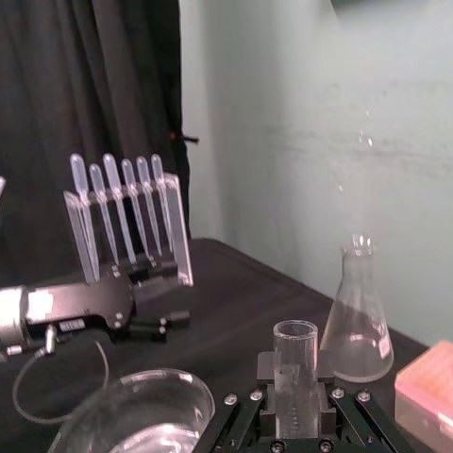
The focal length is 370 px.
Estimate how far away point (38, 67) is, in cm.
95.8
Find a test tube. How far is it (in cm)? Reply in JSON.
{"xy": [296, 389], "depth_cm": 14.7}
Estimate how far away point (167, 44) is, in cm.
106.7
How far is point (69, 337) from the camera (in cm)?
36.5
